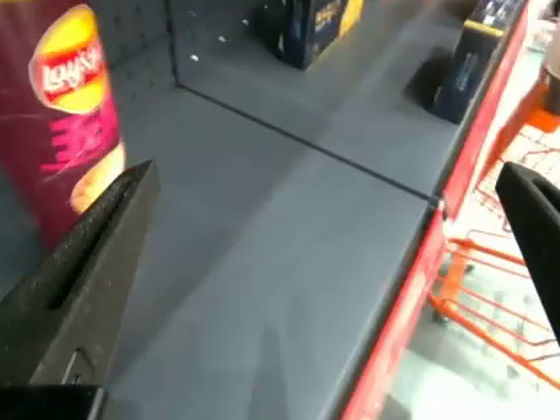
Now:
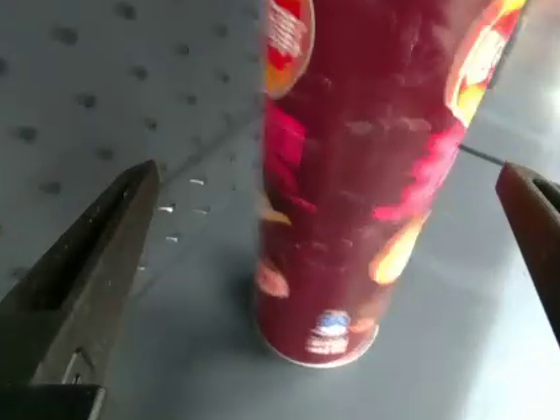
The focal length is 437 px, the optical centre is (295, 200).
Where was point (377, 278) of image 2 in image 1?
[79, 210]
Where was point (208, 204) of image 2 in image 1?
hidden
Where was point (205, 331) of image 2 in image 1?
[7, 258]
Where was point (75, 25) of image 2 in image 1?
out of view
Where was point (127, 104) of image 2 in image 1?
out of view
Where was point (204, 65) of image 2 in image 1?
out of view
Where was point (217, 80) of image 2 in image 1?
hidden
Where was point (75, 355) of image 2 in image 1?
on the gripper
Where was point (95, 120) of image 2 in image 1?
out of view
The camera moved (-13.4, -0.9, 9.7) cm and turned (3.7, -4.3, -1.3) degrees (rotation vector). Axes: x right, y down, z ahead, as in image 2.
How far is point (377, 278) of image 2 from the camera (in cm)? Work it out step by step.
In image 1: (79, 210)
Lens distortion: small
Corrected for the turn = (79, 210) rotated by (-3.7, 4.3, 1.3) degrees = (117, 233)
Shift in x = 117 - 377 = -260 px
Pixels from centre = 117 - 295 = -178 px
Depth = (focal length * move right - pixels from centre * move ahead) / shift = (437 * (-13.4) - (-178) * 9.7) / (-260) = (-5855.8 - (-1726.6)) / (-260) = -4129.2 / (-260) = 15.9 cm
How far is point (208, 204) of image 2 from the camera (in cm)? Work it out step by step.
In image 1: hidden, so can't triangulate
Depth by eye: about 24.5 cm
